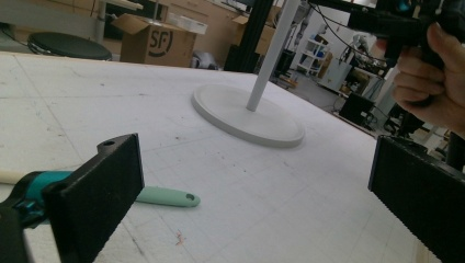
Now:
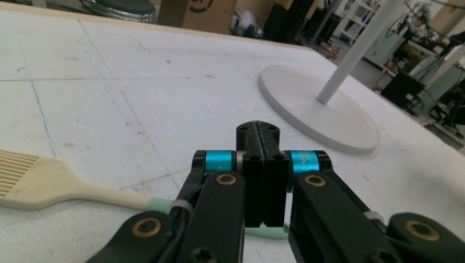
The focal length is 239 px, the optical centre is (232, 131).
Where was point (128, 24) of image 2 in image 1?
[66, 58]
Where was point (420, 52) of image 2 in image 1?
[367, 75]
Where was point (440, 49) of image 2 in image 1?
[382, 72]
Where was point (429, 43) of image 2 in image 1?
[372, 67]
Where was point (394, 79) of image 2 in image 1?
[347, 100]
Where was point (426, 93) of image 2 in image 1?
[376, 109]
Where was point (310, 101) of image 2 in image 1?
[240, 109]
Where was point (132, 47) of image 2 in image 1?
[66, 75]
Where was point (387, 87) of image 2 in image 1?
[343, 107]
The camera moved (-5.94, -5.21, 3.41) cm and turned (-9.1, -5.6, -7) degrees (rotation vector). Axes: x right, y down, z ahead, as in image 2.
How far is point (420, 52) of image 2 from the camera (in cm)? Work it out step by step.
Same point in image 1: (367, 75)
Lens distortion: small
Corrected for the turn = (367, 75) rotated by (9.1, 5.6, 7) degrees = (417, 49)
Shift in x = 417 − 420 = -3 px, too small to triangulate
Depth by eye ≈ 345.4 cm
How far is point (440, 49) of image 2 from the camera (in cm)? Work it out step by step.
Same point in image 1: (382, 72)
Lens distortion: small
Corrected for the turn = (382, 72) rotated by (9.1, 5.6, 7) degrees = (435, 47)
Shift in x = 435 − 440 = -5 px, too small to triangulate
Depth by eye ≈ 322.3 cm
